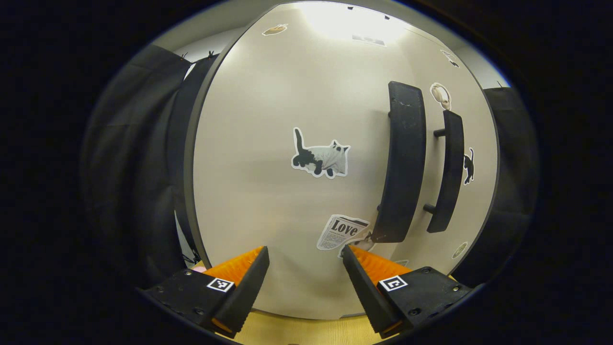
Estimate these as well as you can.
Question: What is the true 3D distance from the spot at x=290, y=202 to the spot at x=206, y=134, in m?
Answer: 0.130 m

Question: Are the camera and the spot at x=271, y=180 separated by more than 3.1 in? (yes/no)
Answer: Yes

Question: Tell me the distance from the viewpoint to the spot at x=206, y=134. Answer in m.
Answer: Around 0.144 m.

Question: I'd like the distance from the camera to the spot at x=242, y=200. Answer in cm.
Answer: The spot at x=242, y=200 sits about 14.7 cm away.

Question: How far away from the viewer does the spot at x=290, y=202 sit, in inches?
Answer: Close to 5.5 in.

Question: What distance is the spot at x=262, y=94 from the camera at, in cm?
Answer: It's about 13.2 cm away.

